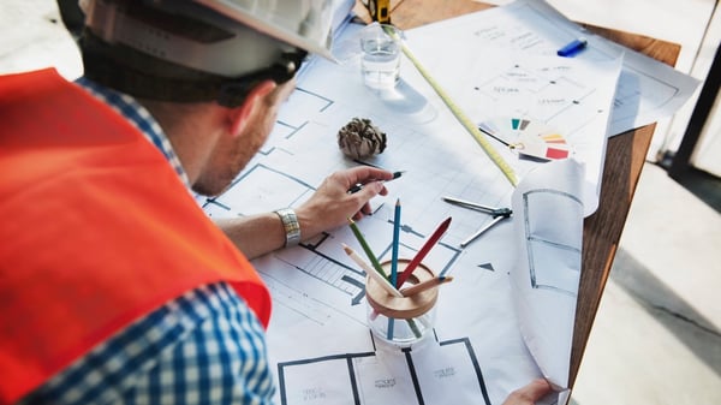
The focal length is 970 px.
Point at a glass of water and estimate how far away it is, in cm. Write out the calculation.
Pixel: (380, 55)
Edges: (380, 24), (380, 88)
Size in the image = 88 - 24 = 64 px
Real size ≈ 10.6 cm
Distance from the camera = focal length · real size / size in the image = 970 · 10.6 / 64 = 160.7 cm
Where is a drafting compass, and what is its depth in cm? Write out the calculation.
Pixel: (483, 209)
Edges: (444, 200), (510, 216)
Size in the image = √((510 - 444)² + (216 - 200)²) = 68 px
Real size ≈ 9.4 cm
Distance from the camera = focal length · real size / size in the image = 970 · 9.4 / 68 = 134.1 cm
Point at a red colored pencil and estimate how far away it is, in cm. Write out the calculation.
Pixel: (423, 251)
Edges: (395, 286), (450, 216)
Size in the image = √((450 - 395)² + (286 - 216)²) = 89 px
Real size ≈ 10.8 cm
Distance from the camera = focal length · real size / size in the image = 970 · 10.8 / 89 = 117.7 cm
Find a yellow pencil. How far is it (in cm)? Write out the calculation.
Pixel: (371, 272)
Edges: (341, 244), (401, 297)
Size in the image = √((401 - 341)² + (297 - 244)²) = 80 px
Real size ≈ 9.5 cm
Distance from the camera = focal length · real size / size in the image = 970 · 9.5 / 80 = 115.2 cm
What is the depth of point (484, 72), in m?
1.61
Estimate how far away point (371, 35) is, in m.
1.68
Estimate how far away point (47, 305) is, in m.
0.88
